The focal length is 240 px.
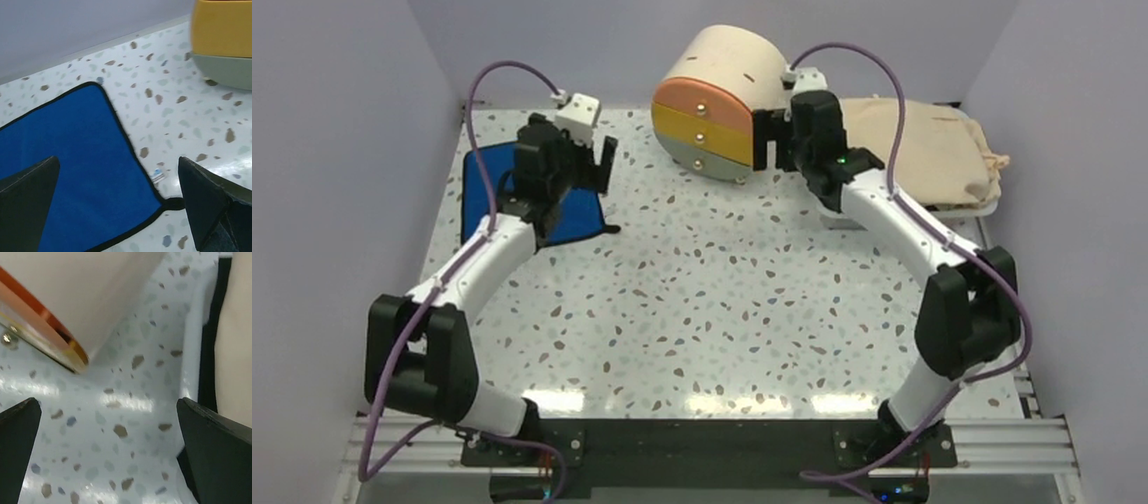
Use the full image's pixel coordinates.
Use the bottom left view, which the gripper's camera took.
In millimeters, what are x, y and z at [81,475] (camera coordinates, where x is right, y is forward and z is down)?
(-61, 328, 135)

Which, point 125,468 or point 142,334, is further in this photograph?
point 142,334

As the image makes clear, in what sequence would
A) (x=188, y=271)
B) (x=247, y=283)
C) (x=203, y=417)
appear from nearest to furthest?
1. (x=203, y=417)
2. (x=247, y=283)
3. (x=188, y=271)

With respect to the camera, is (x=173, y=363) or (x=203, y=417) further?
(x=173, y=363)

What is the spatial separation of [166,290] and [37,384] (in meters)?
0.24

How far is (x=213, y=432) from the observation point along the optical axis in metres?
0.10

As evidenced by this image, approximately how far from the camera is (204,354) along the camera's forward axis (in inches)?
9.86

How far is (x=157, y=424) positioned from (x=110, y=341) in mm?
139

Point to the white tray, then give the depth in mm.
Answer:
[191,341], 253 mm

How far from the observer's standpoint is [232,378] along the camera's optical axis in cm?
22.5

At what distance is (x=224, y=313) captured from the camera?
0.23 metres

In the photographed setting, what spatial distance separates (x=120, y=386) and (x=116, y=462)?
0.348 feet

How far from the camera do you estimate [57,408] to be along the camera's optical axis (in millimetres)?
341

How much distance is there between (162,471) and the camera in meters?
0.33

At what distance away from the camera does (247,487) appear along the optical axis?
0.08m

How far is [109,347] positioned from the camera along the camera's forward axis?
35.7 centimetres

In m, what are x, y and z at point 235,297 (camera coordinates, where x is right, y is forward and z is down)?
(0.100, 0.224, -0.073)
